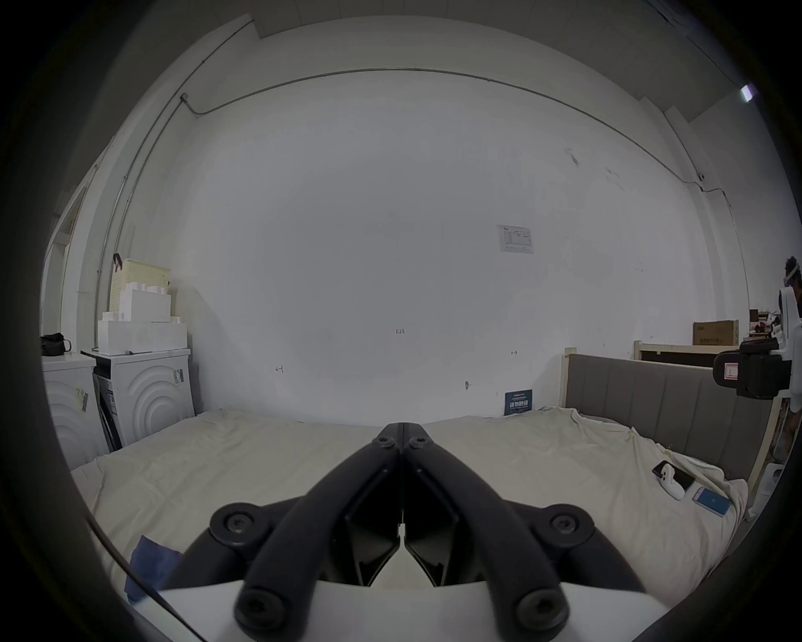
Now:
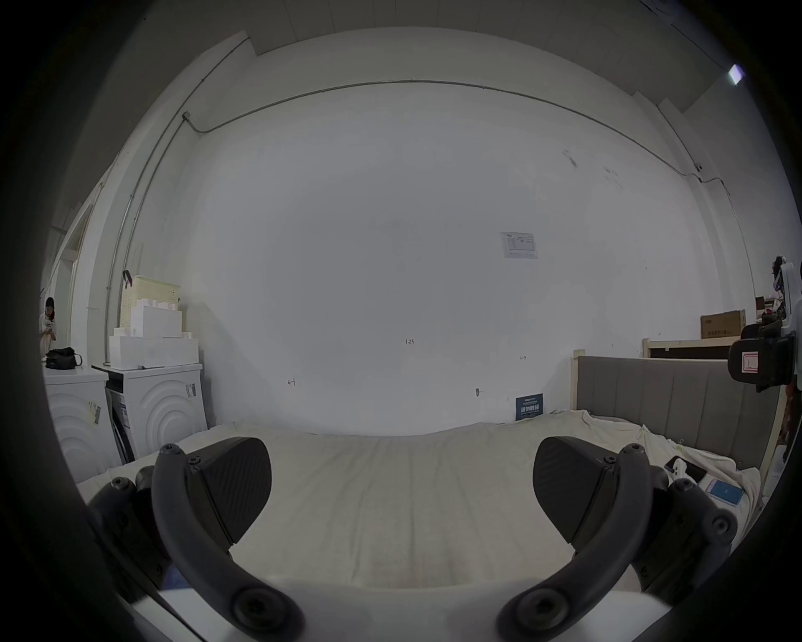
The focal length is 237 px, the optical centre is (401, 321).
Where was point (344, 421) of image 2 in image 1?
[331, 410]
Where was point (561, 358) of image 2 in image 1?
[552, 355]
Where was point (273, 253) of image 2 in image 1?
[265, 237]
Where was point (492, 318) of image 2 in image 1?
[484, 311]
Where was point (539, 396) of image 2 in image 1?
[528, 392]
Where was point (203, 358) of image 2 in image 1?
[191, 343]
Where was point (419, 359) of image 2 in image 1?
[409, 349]
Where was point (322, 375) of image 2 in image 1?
[310, 363]
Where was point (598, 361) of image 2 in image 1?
[589, 360]
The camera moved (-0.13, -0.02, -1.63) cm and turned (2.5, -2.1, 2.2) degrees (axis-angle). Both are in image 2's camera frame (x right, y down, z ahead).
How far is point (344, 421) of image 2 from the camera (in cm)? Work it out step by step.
In image 1: (331, 410)
Lens distortion: small
Corrected for the turn = (331, 410) rotated by (-2.5, 2.1, -2.2) degrees = (343, 424)
Disparity in y = 424 − 421 = 3 px, too small to triangulate
Depth ≈ 113.3 cm
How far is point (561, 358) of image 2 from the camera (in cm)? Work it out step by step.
In image 1: (552, 355)
Lens distortion: too large to triangulate
Depth ≈ 114.6 cm
